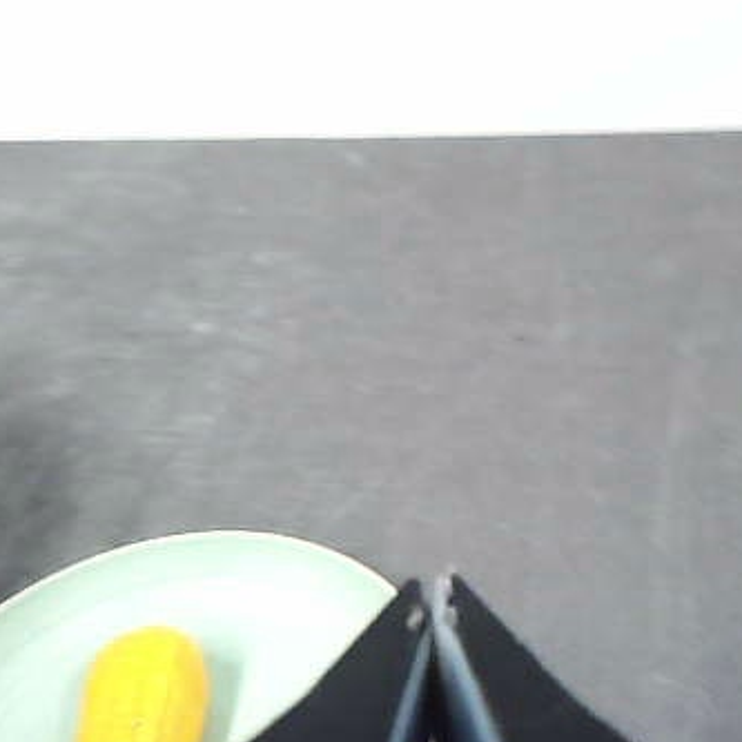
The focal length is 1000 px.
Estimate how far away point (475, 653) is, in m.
0.105
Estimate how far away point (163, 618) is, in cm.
40.7
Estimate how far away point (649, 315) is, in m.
0.578
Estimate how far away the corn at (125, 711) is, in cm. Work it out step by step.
Real span ≈ 4.2 cm
Opposite edges: (79, 704), (204, 724)
Span in the image = √((204 - 79)² + (724 - 704)²) = 127 px
Depth = focal length · real span / span in the image = 1000 · 4.2 / 127 = 33.1 cm
